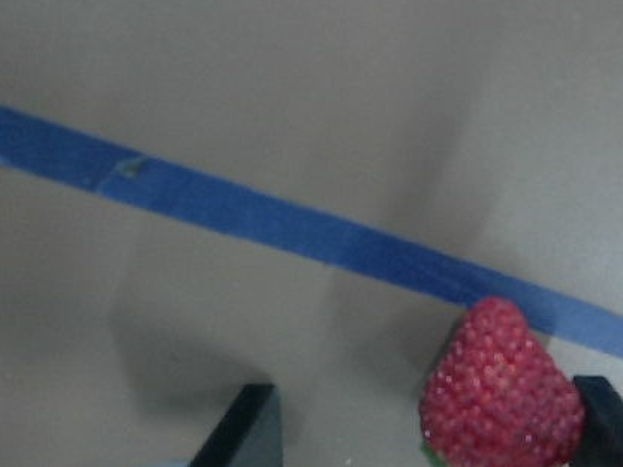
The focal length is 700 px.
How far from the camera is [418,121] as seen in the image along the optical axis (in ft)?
0.398

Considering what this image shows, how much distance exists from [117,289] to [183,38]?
0.156 feet

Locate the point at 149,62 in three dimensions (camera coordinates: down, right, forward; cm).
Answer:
(-2.7, -2.5, 11.2)

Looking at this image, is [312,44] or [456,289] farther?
[456,289]

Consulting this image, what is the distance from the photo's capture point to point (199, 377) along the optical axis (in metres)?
0.142

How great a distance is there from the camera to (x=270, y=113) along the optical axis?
118 mm

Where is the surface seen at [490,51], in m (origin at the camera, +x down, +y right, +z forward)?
(-0.031, 0.030, 0.117)

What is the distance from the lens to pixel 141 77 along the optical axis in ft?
0.372

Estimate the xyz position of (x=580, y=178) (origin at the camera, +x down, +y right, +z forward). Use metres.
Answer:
(-0.010, 0.051, 0.129)

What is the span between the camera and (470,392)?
12.8cm

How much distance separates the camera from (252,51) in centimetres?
11.3

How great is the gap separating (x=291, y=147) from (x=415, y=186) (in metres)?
0.024

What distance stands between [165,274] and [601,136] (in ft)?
0.275

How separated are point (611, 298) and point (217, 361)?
83mm

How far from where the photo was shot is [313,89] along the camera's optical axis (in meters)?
0.117

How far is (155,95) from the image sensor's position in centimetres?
11.5

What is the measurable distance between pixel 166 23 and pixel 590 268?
0.093 meters

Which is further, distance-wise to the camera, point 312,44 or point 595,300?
point 595,300

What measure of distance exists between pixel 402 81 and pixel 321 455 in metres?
0.085

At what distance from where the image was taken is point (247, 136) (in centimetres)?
12.0
